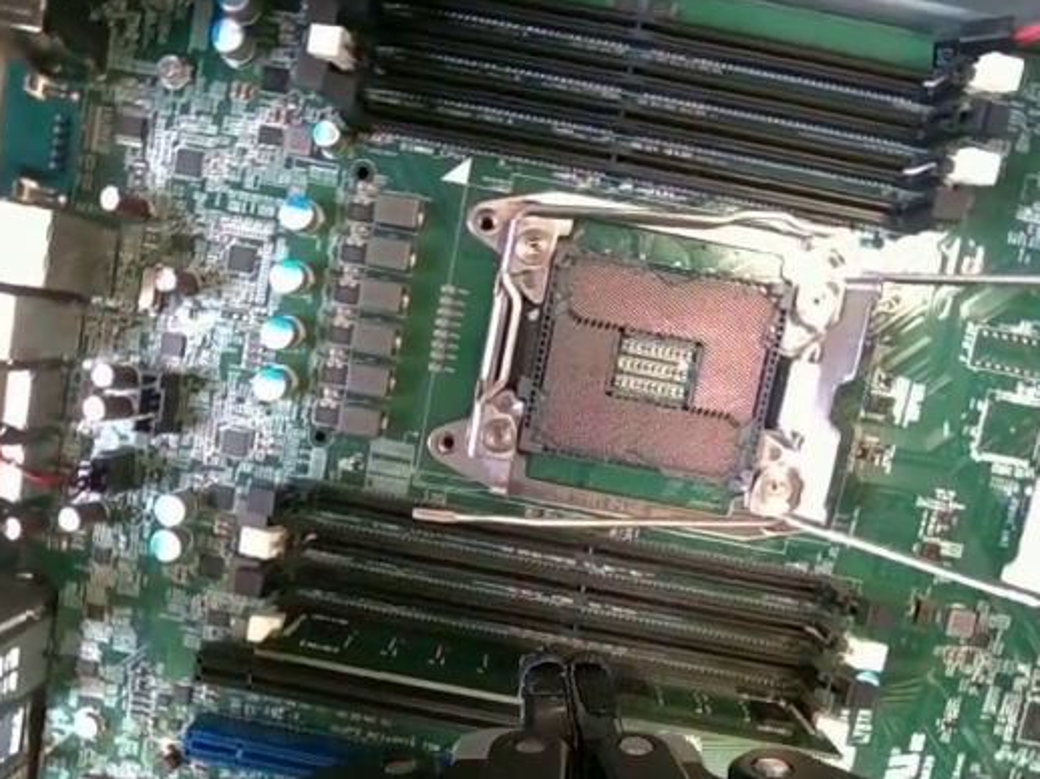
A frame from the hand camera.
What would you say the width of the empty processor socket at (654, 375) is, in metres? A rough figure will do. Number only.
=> 0.06
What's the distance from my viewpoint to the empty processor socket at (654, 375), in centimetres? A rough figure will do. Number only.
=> 20
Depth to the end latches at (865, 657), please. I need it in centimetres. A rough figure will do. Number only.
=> 19
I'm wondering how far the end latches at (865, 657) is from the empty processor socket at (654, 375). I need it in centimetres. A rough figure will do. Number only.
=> 8
